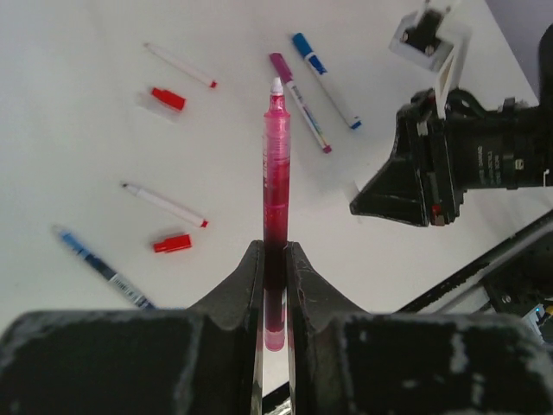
How far off is the translucent red pen located at (275, 186) from whoever took this picture? Answer in metres.
=> 0.117 meters.
Which of the blue-capped pen located at (326, 79) and the point at (421, 322) is at the front, depth-wise?
=> The point at (421, 322).
what is distance of the blue pen located at (102, 267) to the camera
Answer in metres.
=> 0.290 meters.
Are the camera and the magenta-capped pen located at (300, 102) more than 0.83 meters apart? Write 1 for yes and 0 for no.
=> 0
